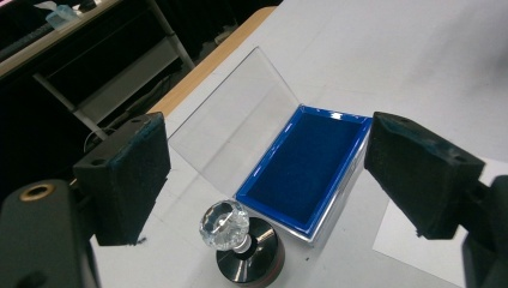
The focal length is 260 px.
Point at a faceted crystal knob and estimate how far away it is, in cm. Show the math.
Pixel: (224, 221)
Edges: (224, 201), (224, 250)
Size in pixels = 250 - 201 = 49 px
True size ≈ 3.1 cm
Distance from the camera = focal length · true size / size in pixels = 260 · 3.1 / 49 = 16.4 cm
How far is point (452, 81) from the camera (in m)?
0.27
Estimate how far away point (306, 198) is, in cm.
22.4
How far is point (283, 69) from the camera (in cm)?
39.5
